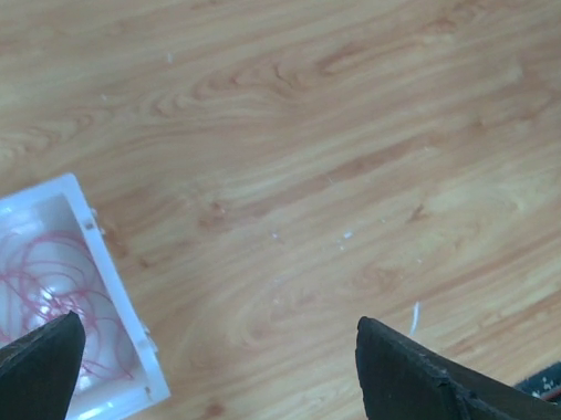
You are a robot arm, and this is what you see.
Input: Side offset from my fingertips to the tray at <117, 290>?
Output: Left by 0.068m.
Input: What's the distance from my viewpoint to the tray at <117, 290>?
Output: 0.321m.
